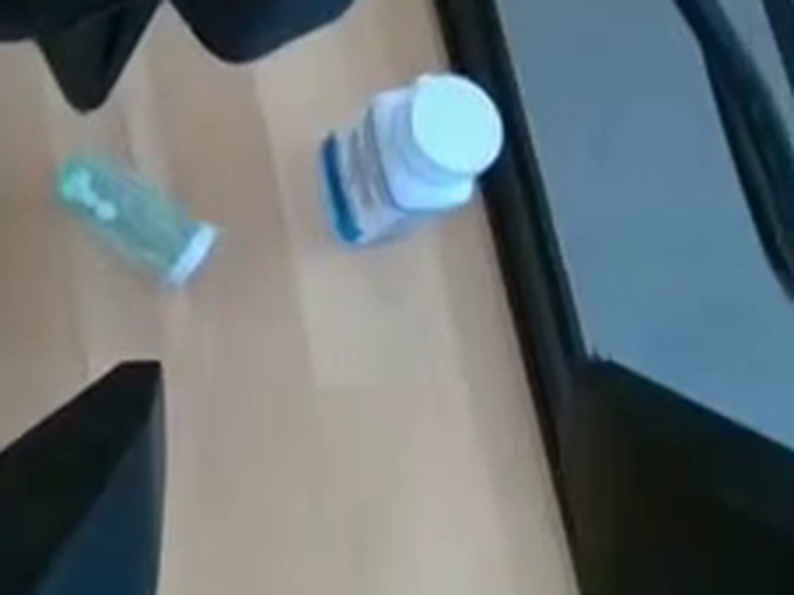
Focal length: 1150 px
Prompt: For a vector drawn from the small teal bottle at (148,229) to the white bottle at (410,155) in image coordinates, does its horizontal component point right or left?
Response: Right

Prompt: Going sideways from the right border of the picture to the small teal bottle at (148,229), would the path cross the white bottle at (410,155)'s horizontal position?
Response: Yes

